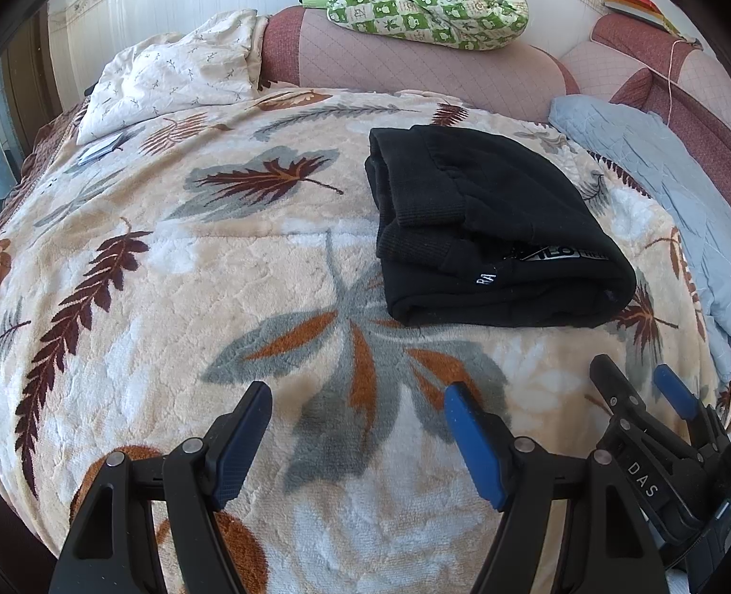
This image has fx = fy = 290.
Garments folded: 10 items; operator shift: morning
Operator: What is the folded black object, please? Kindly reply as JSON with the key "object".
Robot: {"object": "folded black garment"}
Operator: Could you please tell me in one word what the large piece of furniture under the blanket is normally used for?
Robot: Sleeping
Operator: Tell me: the spot at 493,235 or the leaf-patterned blanket at 226,283, which is nearer the camera?
Robot: The spot at 493,235
Operator: Quick one: pixel 128,449 nearer the lens than pixel 272,69? Return a boolean.
Robot: True
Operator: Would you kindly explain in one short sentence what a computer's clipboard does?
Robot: It temporarily holds copied or cut data so that it can be pasted elsewhere.
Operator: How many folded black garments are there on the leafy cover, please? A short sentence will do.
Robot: There is one folded black garment.
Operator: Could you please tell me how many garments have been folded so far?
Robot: 10 items
